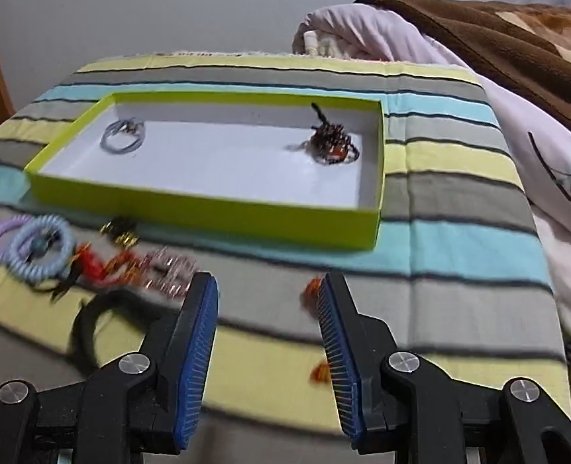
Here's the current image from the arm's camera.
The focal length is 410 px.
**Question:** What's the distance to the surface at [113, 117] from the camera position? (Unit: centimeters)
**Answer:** 39.8 centimeters

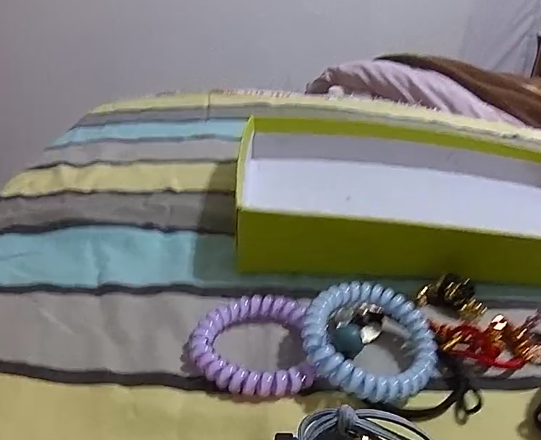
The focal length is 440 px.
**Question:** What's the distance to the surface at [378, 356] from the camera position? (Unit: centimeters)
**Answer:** 16.8 centimeters

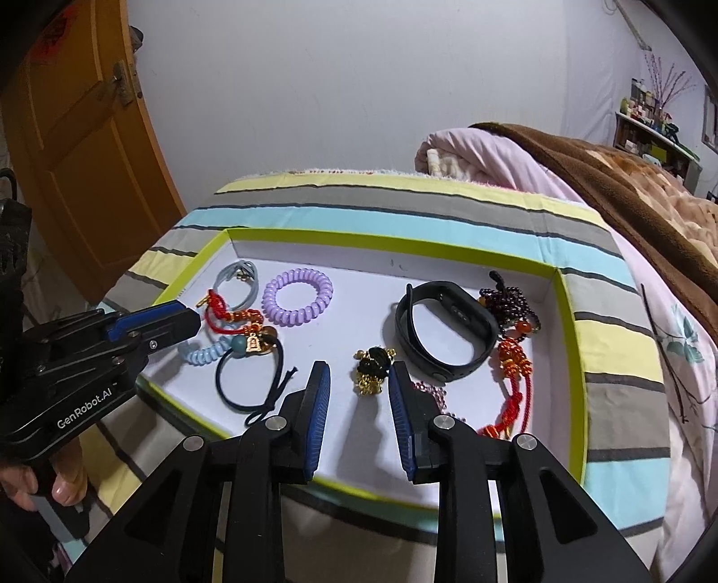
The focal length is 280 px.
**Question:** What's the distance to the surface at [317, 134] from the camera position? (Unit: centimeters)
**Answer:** 104.5 centimeters

